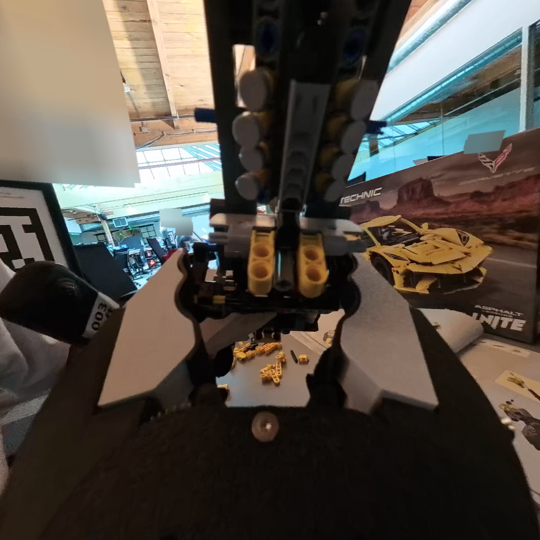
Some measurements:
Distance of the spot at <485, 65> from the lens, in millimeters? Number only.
2965
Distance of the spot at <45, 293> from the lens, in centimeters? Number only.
15.6
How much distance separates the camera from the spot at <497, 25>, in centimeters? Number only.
259.7
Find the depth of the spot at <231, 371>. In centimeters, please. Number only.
36.6
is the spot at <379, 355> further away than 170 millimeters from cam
No.
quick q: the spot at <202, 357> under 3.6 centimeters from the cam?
No.
